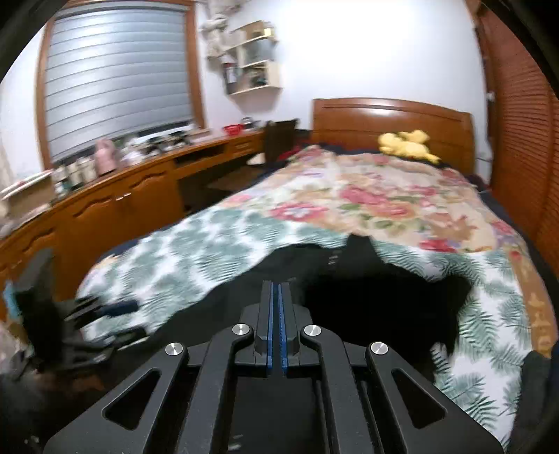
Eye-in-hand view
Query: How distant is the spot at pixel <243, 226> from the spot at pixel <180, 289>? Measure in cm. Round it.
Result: distance from the spot at pixel <180, 289> to the spot at pixel <243, 226> is roughly 33 centimeters
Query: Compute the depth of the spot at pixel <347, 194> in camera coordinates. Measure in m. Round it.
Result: The spot at pixel <347, 194> has a depth from the camera of 0.95 meters.
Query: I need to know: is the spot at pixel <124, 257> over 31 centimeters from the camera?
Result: yes
